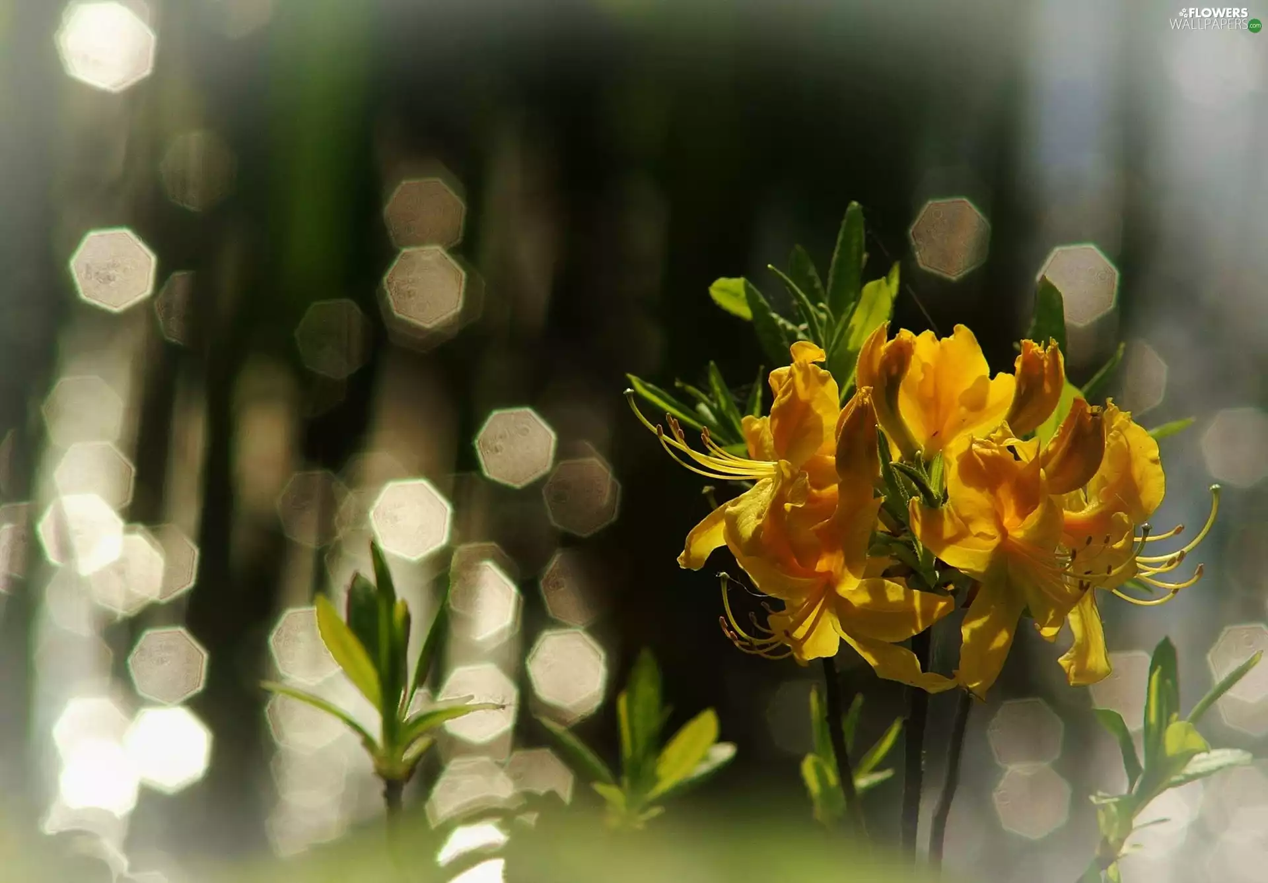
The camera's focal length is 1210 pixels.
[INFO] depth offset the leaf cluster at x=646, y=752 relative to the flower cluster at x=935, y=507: 65 mm
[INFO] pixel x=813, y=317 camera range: 259 mm
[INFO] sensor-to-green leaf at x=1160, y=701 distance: 263 mm
